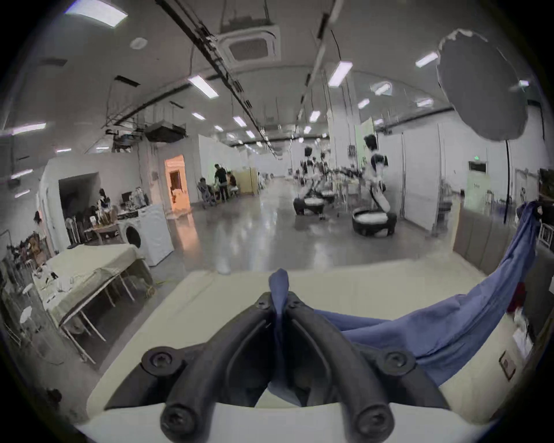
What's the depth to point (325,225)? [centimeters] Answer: That's 309.0 cm.
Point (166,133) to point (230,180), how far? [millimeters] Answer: The distance is about 3386 mm.
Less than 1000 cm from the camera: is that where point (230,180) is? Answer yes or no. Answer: Yes.
